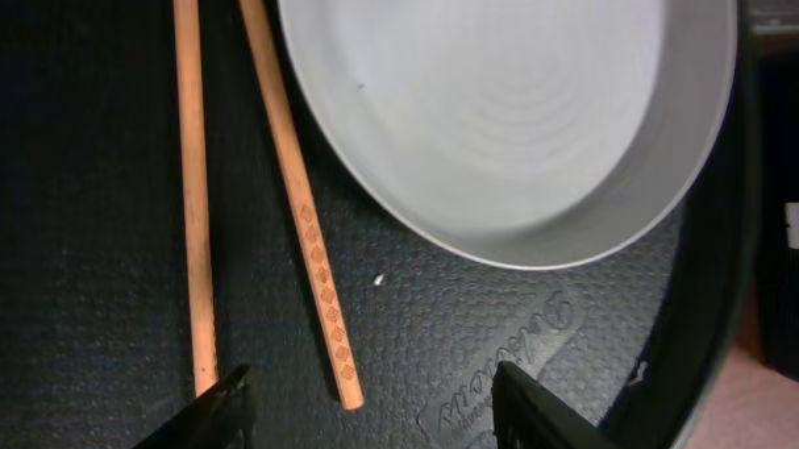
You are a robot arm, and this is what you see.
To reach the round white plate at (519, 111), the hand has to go right.
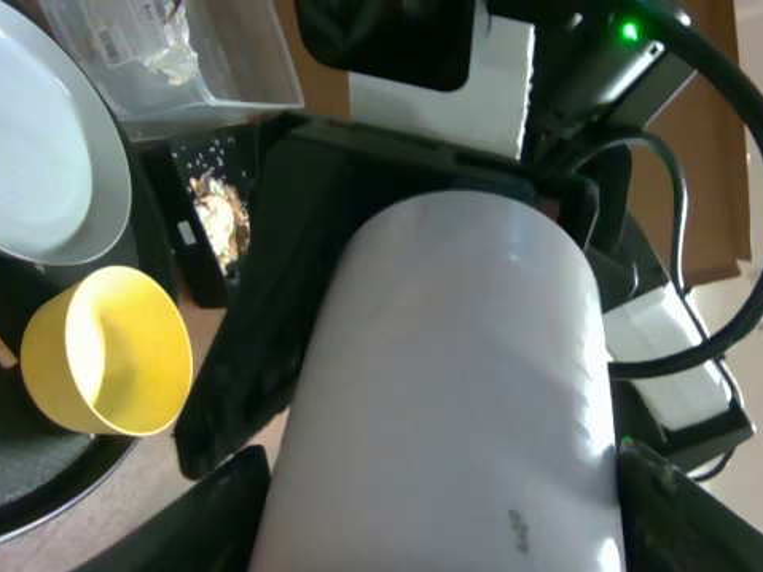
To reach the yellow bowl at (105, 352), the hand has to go left.
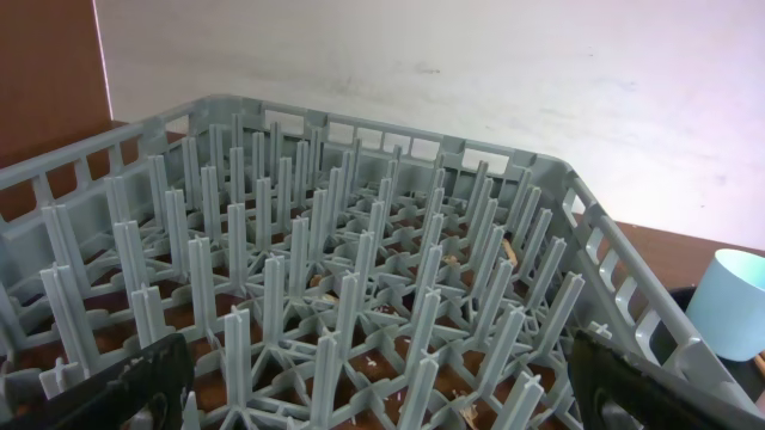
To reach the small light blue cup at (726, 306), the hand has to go right.
